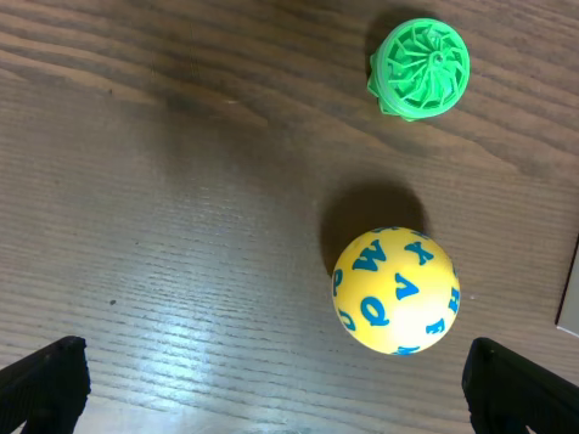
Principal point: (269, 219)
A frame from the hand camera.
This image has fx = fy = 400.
Along the camera axes (x forward, y left, z up), how far is the green toy from the camera in each direction? Give signed values in meters.
Answer:
(0.206, -0.078, 0.083)
If the camera's axes are x forward, y left, z up, what are the coordinates of the yellow ball relative to the camera, in meters?
Answer:
(0.182, -0.057, -0.030)
